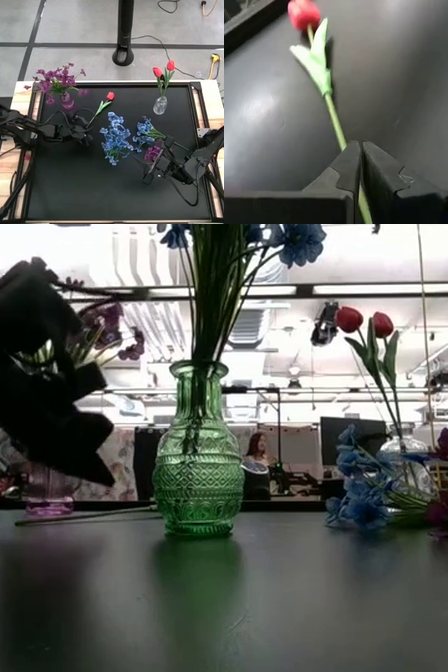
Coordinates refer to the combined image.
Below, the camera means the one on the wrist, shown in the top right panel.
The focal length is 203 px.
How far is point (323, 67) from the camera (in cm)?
19.8
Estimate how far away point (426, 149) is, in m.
0.142
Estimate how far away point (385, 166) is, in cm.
7.5
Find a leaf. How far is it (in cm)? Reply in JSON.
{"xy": [317, 59], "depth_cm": 20.5}
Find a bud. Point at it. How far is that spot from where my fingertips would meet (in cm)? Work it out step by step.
Where the fingertips would meet: pixel (361, 149), depth ≈ 11.0 cm
Bud: pixel (304, 12), depth ≈ 23.4 cm
Ahead = object depth - fingertip depth = 23.4 - 11.0 = 12.4 cm
Right of the fingertips ≈ -5.5 cm
Down from the fingertips ≈ -13.8 cm
Straight-line distance = √(ahead² + right² + down²) = √(12.4² + (-5.5)² + (-13.8)²) = 19.4 cm
